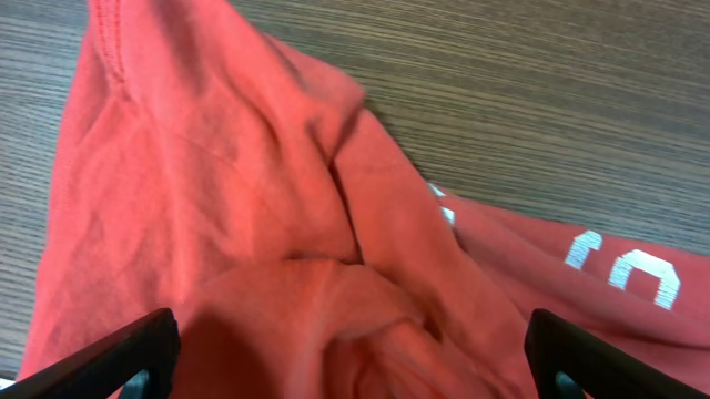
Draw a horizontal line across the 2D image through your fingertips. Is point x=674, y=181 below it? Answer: No.
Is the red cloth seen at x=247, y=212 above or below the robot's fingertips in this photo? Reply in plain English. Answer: The red cloth seen at x=247, y=212 appears above the robot's fingertips in the photo.
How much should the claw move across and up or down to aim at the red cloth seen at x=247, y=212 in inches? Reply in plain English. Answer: That's 1.6in to the left and 0.2in up.
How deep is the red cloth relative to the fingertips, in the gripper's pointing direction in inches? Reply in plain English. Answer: The red cloth is 2.1in ahead.
